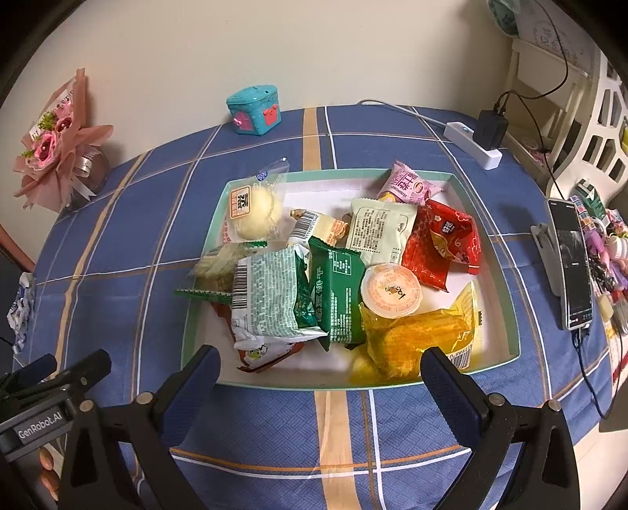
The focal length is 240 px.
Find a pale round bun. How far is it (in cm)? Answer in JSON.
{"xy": [256, 225], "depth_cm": 22.3}
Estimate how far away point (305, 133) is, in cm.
36.3
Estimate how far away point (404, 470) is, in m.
0.14
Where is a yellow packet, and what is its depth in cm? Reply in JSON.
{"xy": [395, 342], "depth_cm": 15.1}
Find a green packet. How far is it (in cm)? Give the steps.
Position in the image: (336, 270)
Endpoints: (336, 247), (341, 343)
Size in the image = √((341 - 336)² + (343 - 247)²) = 96 px
Actual size ≈ 6.8 cm
Distance from the camera = focal length × actual size / size in the image = 240 × 6.8 / 96 = 17.0 cm
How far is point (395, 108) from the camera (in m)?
0.41
